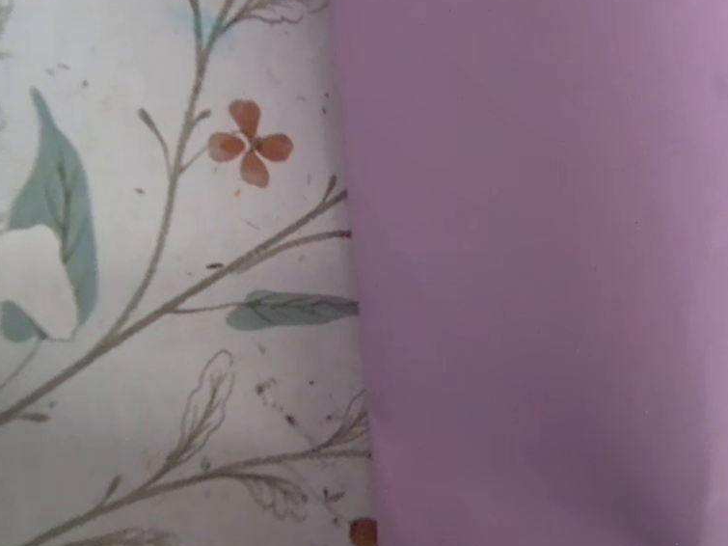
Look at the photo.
How far does the spot at pixel [196, 13] lie from the point of view of this shot? Round it. Reply in plain English.
=> The camera is 12 centimeters from the spot at pixel [196, 13].
Let me know the depth of the spot at pixel [287, 109]. Round it. Reply in plain English.
=> Close to 12 centimeters.
Check: the spot at pixel [111, 274] nearer than 8.1 centimeters to camera?
=> no
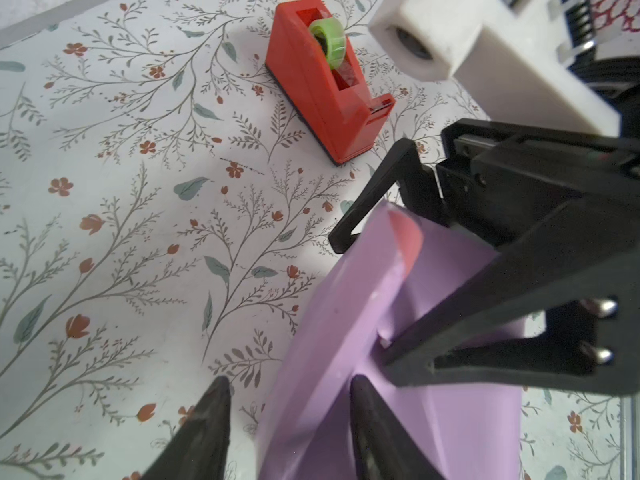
How far does the spot at pixel [365, 53] lie from the point of view of this shot? Round it. Reply in plain English.
=> The camera is 40 centimeters from the spot at pixel [365, 53].
Let me know the depth of the spot at pixel [141, 184]. Round it. Reply in plain English.
=> Close to 22 centimeters.
Check: the spot at pixel [505, 129] nearer than 10 centimeters to camera?
=> no
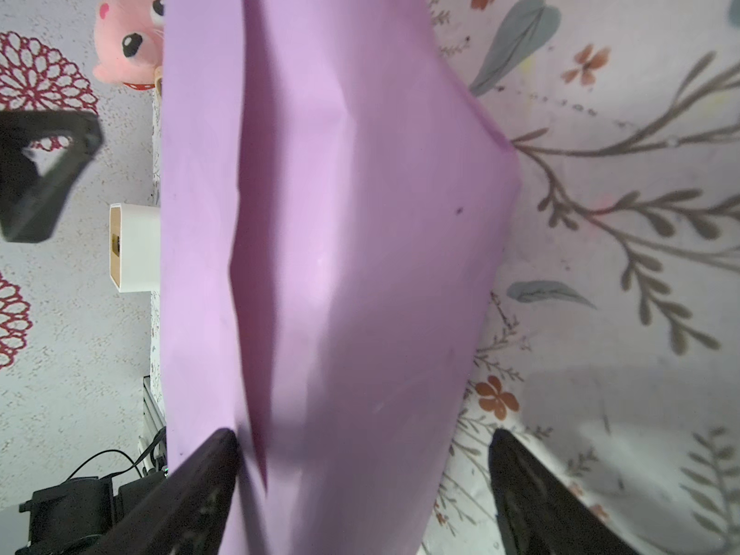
How far does the spot at pixel [577, 296] lie from the point of view of this shot? Round it. Reply in plain English.
=> The camera is 9 centimeters from the spot at pixel [577, 296].
Let me know the depth of the spot at pixel [248, 431]. Round it. Reply in plain English.
=> Close to 8 centimeters.
Check: the spot at pixel [109, 428] nearer than 30 centimeters to camera?
=> no
